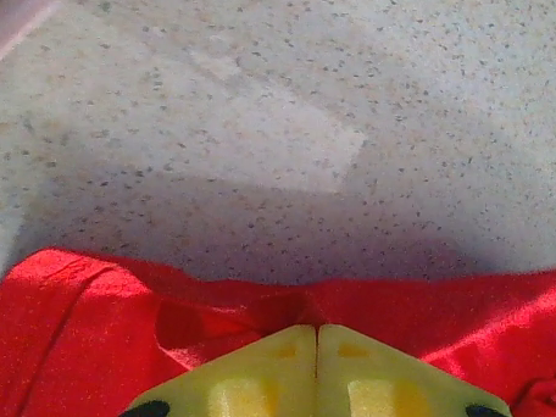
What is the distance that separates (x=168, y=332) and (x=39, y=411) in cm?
5.8

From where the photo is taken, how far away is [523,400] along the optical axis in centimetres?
39.8

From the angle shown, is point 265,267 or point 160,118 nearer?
point 160,118

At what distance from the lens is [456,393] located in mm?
67

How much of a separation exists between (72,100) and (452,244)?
0.259 m

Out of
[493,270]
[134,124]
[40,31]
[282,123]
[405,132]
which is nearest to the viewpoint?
[40,31]

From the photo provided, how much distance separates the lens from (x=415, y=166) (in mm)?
293

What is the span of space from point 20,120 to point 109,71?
1.46 inches

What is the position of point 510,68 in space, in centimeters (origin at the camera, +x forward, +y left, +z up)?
(32.0, -16.5, 9.9)

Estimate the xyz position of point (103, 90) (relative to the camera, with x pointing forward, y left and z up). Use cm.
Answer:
(19.0, 6.9, 4.7)

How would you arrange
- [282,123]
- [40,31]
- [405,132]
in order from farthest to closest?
1. [405,132]
2. [282,123]
3. [40,31]

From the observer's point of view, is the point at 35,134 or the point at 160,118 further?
the point at 160,118

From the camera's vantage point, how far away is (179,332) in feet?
0.709

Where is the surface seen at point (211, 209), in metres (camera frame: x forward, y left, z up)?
(0.228, 0.031, 0.000)

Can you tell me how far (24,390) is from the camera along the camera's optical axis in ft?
0.658

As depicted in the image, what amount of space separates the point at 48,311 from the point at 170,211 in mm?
62

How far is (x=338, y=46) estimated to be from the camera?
24.2 centimetres

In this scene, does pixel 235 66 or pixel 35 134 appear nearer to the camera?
pixel 35 134

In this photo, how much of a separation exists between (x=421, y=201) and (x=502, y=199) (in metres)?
0.092

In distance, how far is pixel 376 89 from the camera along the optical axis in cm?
26.2

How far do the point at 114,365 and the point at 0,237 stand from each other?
73 millimetres

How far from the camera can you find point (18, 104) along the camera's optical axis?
177mm

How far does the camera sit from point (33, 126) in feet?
0.596
